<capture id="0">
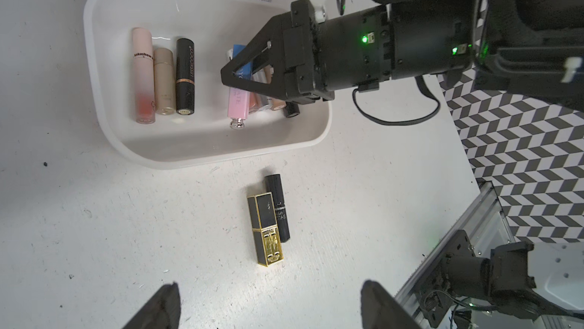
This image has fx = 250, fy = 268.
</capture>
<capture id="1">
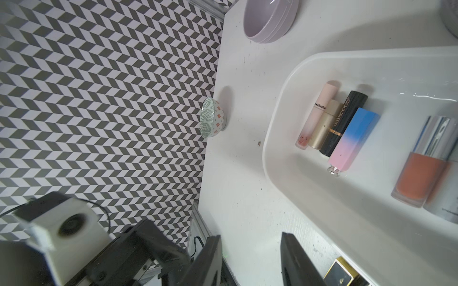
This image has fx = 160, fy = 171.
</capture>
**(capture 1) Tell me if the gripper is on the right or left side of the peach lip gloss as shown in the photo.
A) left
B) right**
A)

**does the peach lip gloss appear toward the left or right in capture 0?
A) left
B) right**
A)

